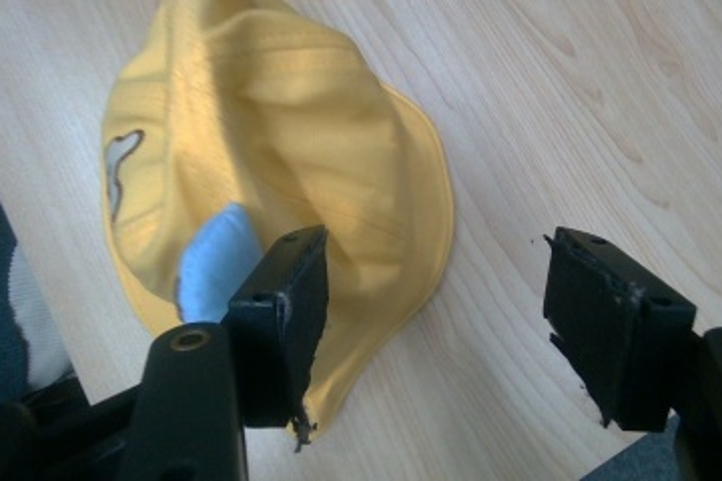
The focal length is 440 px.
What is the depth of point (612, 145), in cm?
28.2
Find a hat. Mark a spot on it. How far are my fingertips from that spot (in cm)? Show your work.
Where the fingertips would meet: at (428, 265), depth ≈ 11.2 cm
Hat: at (257, 125), depth ≈ 15.7 cm
Ahead = object depth - fingertip depth = 15.7 - 11.2 = 4.5 cm
Right of the fingertips ≈ -5.8 cm
Down from the fingertips ≈ -4.8 cm
Total distance = √(ahead² + right² + down²) = √(4.5² + (-5.8)² + (-4.8)²) = 8.8 cm
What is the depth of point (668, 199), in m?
0.28
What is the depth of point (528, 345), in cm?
25.6
